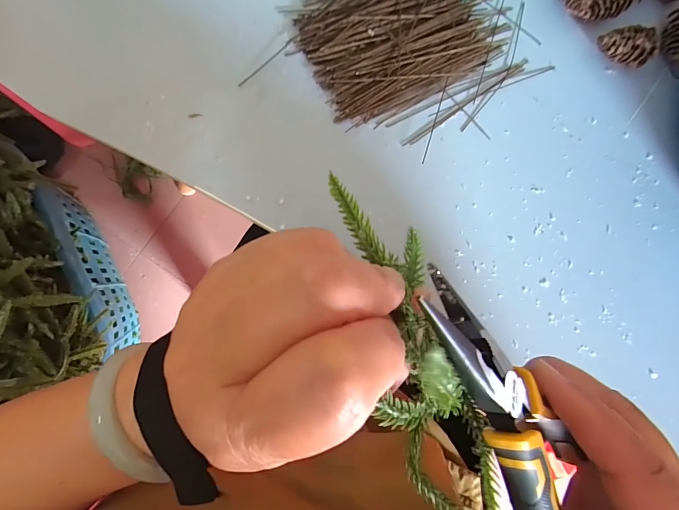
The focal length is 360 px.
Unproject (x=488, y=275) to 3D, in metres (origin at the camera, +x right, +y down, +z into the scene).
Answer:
(0.097, 0.013, 0.237)

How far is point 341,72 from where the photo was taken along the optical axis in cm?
21.5

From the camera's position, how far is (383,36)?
217 mm

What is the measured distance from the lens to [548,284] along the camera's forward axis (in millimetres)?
242

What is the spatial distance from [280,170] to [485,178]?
13.1cm

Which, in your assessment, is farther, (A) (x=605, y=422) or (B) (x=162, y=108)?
(B) (x=162, y=108)

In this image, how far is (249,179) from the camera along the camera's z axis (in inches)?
8.28

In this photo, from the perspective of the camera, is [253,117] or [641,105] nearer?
[253,117]

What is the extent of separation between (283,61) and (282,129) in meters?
0.04

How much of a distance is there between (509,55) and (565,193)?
0.10 metres

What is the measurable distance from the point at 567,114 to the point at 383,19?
0.14 metres

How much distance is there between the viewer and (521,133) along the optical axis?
0.24 m

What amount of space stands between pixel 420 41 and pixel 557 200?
5.38 inches

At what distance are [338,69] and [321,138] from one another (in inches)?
1.64

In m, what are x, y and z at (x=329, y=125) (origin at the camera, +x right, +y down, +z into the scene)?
(-0.006, -0.077, 0.218)

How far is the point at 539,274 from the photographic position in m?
0.24

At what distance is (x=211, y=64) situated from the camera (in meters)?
0.21

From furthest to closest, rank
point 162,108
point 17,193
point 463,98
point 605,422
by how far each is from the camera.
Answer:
point 17,193 → point 463,98 → point 162,108 → point 605,422

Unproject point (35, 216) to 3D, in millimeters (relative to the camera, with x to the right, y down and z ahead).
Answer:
(-438, -55, 526)

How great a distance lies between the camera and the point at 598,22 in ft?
0.80

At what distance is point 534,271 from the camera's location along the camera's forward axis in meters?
0.24

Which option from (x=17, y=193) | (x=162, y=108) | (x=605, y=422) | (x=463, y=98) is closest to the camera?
(x=605, y=422)

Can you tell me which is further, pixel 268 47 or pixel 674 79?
pixel 674 79
